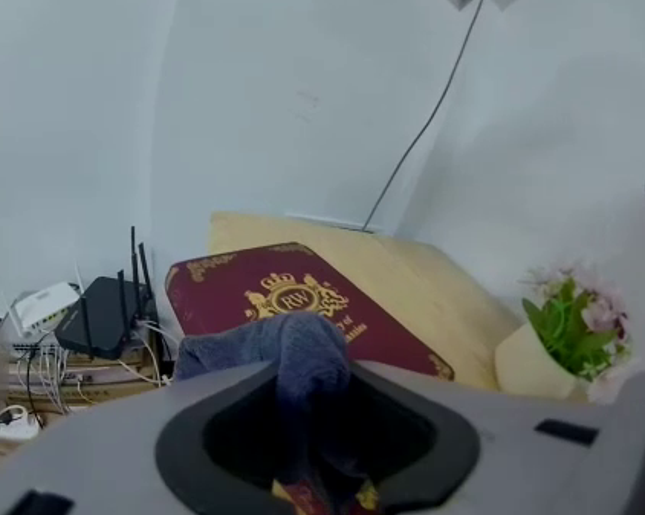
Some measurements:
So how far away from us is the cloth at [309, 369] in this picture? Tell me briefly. The z-distance from the camera to the cloth at [309, 369] is 3.6 in.
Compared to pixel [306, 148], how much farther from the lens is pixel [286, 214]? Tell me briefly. From the viewpoint, pixel [286, 214] is farther than pixel [306, 148] by approximately 3.3 in.
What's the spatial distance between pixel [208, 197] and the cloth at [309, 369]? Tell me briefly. Taking depth into account, pixel [208, 197] and the cloth at [309, 369] are 20.2 in apart.
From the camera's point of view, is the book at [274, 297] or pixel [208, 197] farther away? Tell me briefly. Of pixel [208, 197] and the book at [274, 297], the more distant from the viewpoint is pixel [208, 197].
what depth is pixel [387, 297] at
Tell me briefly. Seen from the camera, pixel [387, 297] lies at a depth of 13.4 in.
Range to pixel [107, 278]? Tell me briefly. Pixel [107, 278] has a depth from the camera of 20.7 in.
